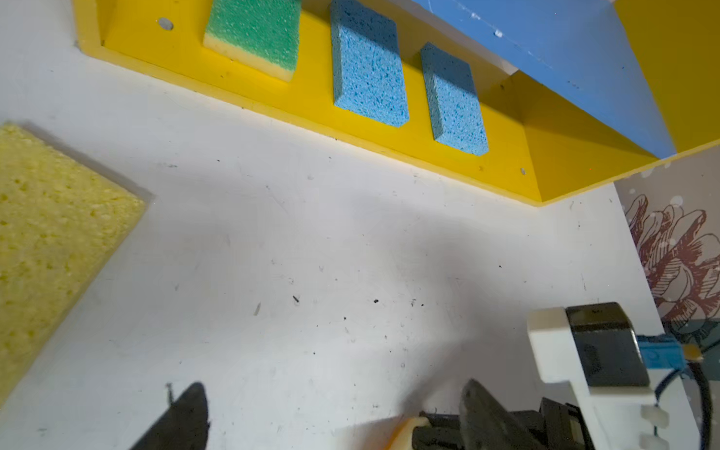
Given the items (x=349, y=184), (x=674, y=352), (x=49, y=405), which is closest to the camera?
(x=49, y=405)

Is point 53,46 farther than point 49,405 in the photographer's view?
Yes

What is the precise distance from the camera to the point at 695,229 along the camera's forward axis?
0.620 meters

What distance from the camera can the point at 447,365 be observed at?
0.973 feet

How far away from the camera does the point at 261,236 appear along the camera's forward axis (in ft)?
0.755

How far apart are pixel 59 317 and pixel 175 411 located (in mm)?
120

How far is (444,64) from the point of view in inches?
15.32

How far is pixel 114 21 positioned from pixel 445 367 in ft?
1.145

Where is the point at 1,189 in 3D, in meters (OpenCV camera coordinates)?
(-0.174, -0.016, 0.144)

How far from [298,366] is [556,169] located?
1.316 feet

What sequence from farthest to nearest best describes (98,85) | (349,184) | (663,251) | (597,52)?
(663,251), (597,52), (349,184), (98,85)

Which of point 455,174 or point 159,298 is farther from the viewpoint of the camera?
point 455,174

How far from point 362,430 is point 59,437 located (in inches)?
6.77

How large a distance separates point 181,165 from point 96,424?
14.1cm

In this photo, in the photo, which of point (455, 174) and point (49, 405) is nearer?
point (49, 405)

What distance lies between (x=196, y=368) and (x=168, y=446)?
0.131 metres

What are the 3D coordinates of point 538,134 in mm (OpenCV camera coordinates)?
(243, -118, 469)

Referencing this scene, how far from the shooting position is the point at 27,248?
5.69 inches

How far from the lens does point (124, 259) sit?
0.179m

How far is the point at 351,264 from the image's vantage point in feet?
0.880

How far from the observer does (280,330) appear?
220 mm

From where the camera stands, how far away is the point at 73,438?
0.149 m

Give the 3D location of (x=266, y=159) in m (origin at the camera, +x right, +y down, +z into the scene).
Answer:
(-0.074, -0.048, 0.249)
